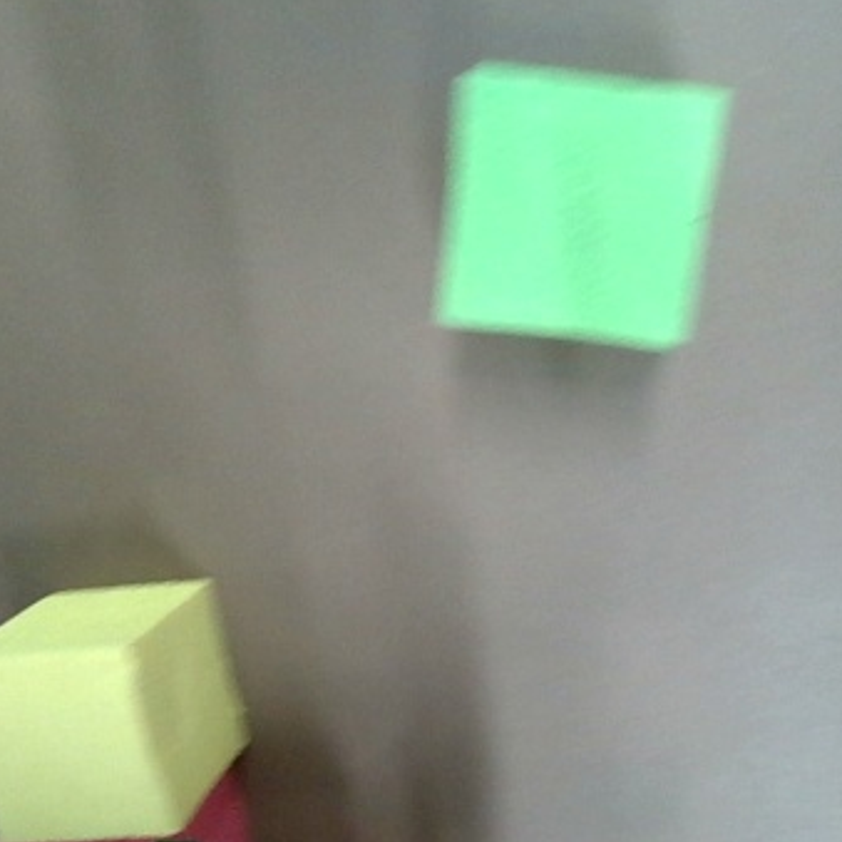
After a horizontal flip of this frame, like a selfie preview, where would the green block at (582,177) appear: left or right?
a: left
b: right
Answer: a
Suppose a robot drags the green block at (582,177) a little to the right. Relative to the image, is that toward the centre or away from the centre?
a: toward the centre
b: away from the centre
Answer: b
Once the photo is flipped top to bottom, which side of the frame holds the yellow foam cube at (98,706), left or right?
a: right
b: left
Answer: b
